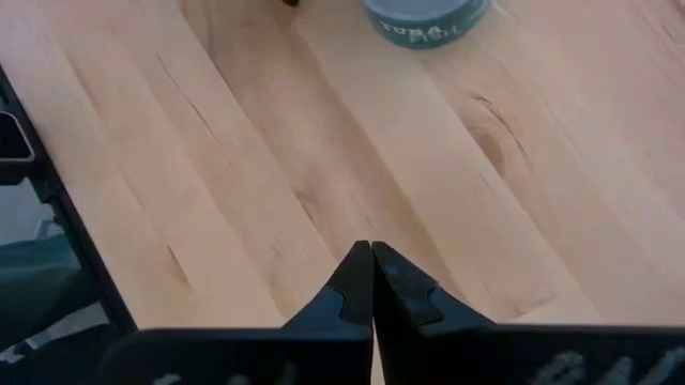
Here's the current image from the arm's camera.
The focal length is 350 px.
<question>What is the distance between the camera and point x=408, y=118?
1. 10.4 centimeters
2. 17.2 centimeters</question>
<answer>2.</answer>
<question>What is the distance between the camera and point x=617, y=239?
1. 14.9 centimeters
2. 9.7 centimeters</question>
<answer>1.</answer>
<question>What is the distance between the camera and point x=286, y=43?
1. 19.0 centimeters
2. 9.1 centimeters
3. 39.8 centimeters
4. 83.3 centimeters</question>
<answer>1.</answer>
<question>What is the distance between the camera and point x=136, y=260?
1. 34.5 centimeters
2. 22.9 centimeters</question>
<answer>2.</answer>
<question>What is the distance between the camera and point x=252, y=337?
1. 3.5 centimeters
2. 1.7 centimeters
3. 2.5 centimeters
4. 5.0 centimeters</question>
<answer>1.</answer>
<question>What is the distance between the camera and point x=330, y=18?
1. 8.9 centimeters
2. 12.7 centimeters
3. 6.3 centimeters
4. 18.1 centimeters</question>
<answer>4.</answer>
